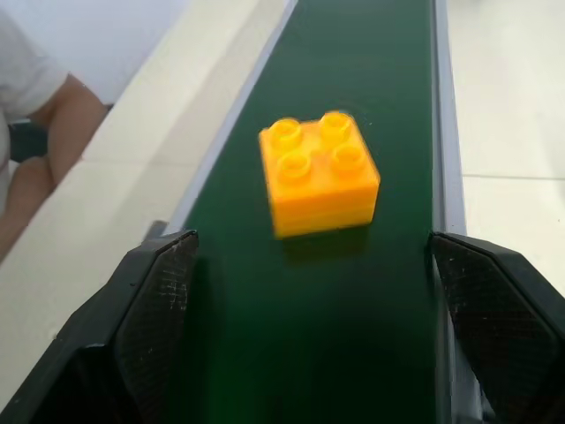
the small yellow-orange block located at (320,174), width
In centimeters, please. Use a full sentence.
The true width of the small yellow-orange block located at (320,174) is 3.1 centimeters.
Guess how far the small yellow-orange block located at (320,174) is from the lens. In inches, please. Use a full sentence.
Measured from the camera, the small yellow-orange block located at (320,174) is 3.9 inches away.
